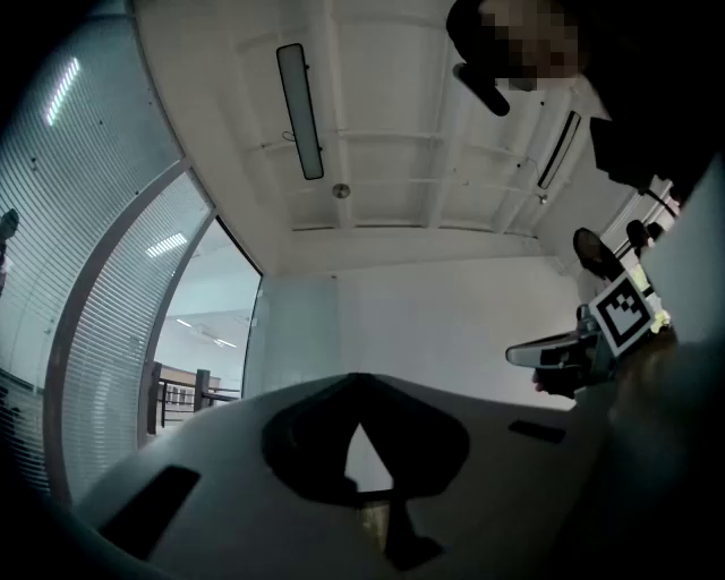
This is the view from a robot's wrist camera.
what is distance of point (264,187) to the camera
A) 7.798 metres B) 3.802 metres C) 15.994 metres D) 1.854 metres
D) 1.854 metres
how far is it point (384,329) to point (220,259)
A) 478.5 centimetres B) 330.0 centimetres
B) 330.0 centimetres
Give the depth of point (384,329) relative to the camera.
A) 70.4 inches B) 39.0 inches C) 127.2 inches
A) 70.4 inches
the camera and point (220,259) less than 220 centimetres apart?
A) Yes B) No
B) No
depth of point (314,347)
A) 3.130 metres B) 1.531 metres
B) 1.531 metres
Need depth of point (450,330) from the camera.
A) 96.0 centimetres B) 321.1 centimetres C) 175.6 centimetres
C) 175.6 centimetres
